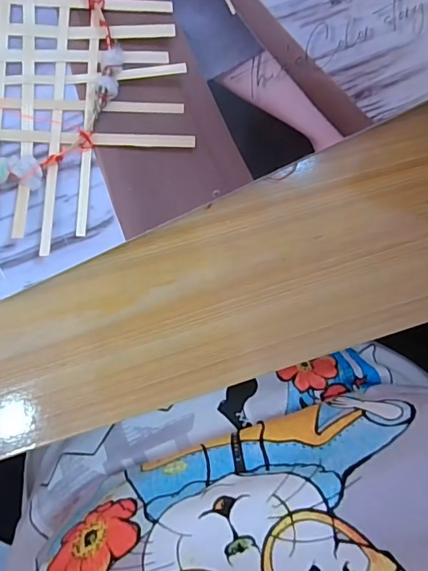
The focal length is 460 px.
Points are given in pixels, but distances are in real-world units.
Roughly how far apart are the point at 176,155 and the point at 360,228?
0.107 m

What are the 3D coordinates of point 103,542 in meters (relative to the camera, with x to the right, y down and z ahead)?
(-0.047, 0.106, 0.198)

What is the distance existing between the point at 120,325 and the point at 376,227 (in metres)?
0.148

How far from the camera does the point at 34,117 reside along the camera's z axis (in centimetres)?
21.4

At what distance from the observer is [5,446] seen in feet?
0.763

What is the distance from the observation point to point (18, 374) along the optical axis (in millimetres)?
231

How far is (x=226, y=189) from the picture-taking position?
23.7 centimetres

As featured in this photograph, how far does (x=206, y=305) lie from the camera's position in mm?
246

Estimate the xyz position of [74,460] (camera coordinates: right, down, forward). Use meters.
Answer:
(-0.082, 0.100, 0.271)

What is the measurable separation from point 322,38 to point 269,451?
0.686ft

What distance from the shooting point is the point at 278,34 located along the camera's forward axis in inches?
9.29

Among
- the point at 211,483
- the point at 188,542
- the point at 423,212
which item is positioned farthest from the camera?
the point at 423,212

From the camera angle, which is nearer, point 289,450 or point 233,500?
point 233,500

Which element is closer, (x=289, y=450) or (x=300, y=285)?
(x=289, y=450)

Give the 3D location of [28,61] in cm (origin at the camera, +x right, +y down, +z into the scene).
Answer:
(-9.2, -11.2, 21.1)

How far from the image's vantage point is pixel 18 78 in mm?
211

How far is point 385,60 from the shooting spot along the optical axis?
243mm

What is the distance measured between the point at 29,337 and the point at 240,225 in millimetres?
124

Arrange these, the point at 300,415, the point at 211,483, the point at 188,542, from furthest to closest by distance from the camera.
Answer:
the point at 300,415, the point at 211,483, the point at 188,542

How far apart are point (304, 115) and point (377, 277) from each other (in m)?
0.096

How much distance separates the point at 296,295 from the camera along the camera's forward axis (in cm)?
25.6

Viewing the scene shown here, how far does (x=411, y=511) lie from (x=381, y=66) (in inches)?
8.10

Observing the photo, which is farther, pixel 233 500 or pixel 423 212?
pixel 423 212
